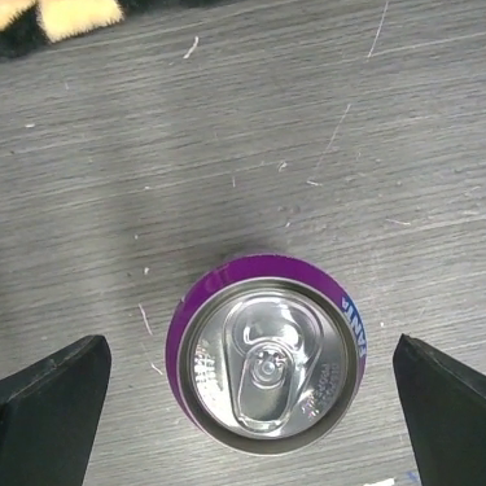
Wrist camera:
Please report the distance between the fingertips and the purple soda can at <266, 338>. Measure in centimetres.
0.5cm
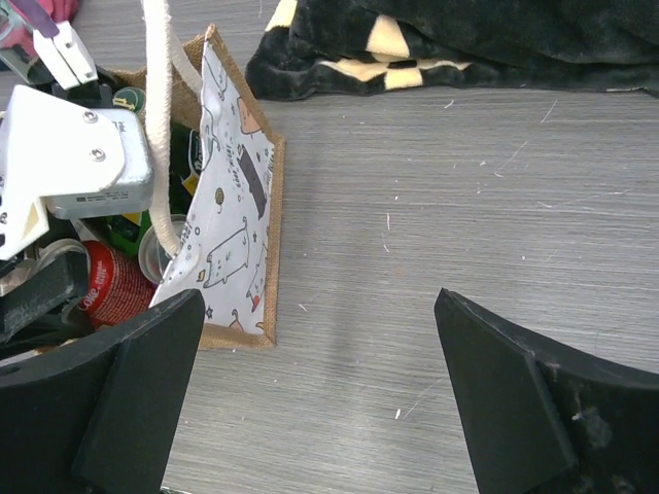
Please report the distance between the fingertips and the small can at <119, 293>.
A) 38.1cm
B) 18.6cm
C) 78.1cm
B) 18.6cm
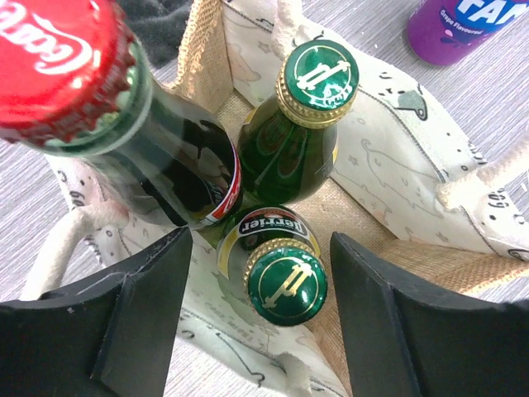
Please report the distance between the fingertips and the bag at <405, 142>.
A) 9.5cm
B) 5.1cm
A) 9.5cm
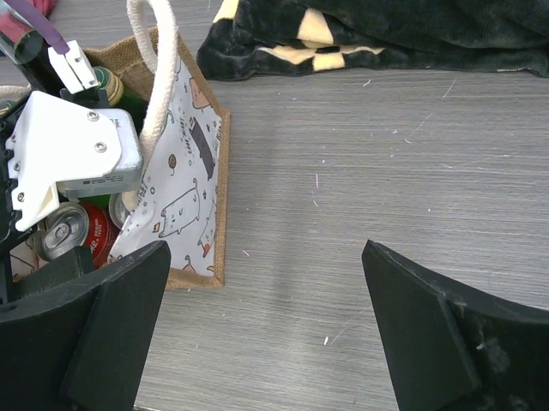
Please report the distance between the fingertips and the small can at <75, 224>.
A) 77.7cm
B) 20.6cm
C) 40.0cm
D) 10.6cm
B) 20.6cm
